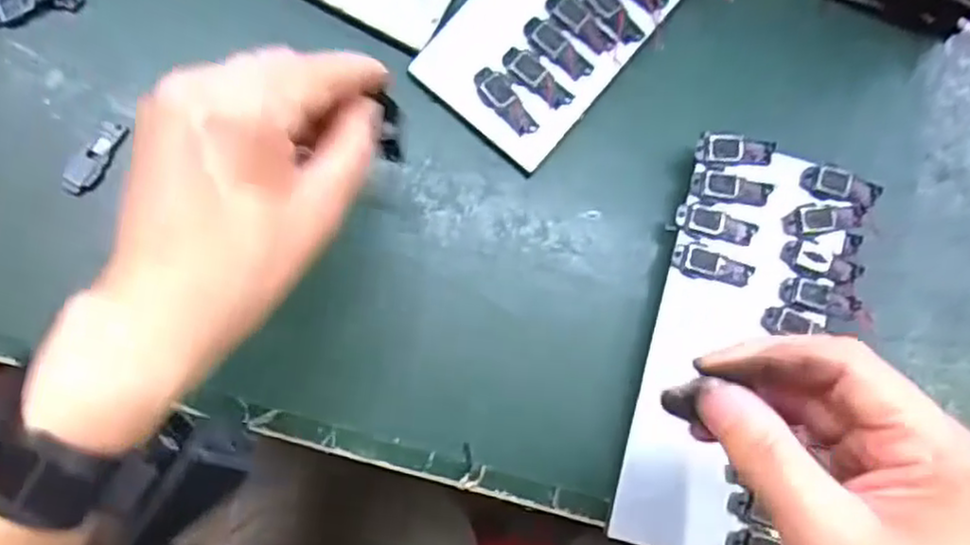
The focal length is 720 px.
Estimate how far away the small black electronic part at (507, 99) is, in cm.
35.7
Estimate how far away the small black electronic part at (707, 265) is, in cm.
34.7
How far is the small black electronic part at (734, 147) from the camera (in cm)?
34.9
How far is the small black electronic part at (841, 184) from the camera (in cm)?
35.3
